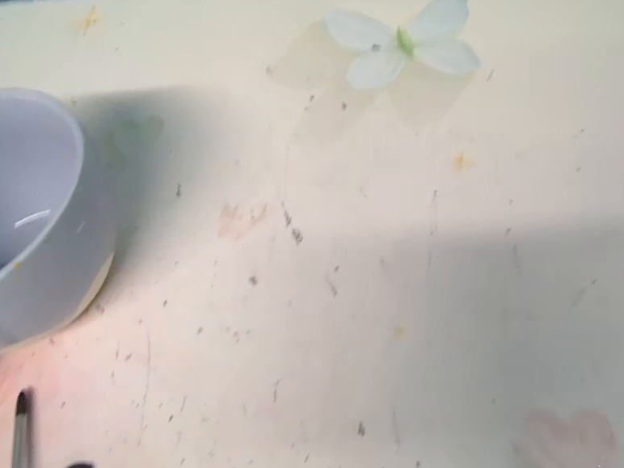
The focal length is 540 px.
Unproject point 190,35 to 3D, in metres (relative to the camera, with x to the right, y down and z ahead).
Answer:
(-0.091, -0.142, 0.411)

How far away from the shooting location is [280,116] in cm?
35.5

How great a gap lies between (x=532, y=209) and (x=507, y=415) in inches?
4.10

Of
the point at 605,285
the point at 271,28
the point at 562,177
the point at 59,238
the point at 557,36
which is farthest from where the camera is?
the point at 271,28

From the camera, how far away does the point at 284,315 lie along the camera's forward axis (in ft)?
0.932

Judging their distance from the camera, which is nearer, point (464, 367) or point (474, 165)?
point (464, 367)

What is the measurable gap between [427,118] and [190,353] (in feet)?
0.615

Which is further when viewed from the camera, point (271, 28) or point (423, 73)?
point (271, 28)

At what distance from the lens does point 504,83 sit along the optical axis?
1.112ft

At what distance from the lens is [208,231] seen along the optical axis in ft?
1.042

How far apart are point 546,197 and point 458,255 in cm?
6.1

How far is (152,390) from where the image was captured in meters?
0.278

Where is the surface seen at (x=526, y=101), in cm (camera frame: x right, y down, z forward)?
(13.6, -7.8, 32.7)

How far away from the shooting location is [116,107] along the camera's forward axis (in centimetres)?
38.7

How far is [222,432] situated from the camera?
0.262 meters

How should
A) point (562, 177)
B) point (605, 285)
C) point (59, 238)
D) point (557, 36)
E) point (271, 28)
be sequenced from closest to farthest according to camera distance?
point (59, 238)
point (605, 285)
point (562, 177)
point (557, 36)
point (271, 28)

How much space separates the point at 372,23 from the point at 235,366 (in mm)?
243

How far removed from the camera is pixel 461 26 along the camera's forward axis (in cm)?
37.1

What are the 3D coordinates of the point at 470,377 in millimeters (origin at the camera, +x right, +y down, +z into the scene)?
(74, 61, 254)

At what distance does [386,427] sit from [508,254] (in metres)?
0.102

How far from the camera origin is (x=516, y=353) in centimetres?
25.5

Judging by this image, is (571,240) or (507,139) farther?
(507,139)

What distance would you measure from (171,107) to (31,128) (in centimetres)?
11.2
